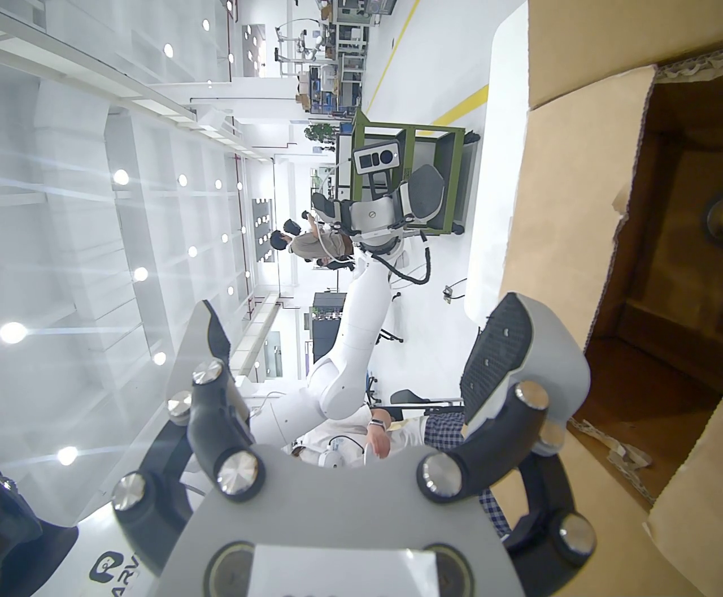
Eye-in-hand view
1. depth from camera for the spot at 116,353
4.26 m
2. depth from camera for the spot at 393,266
0.46 m
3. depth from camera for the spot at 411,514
0.05 m
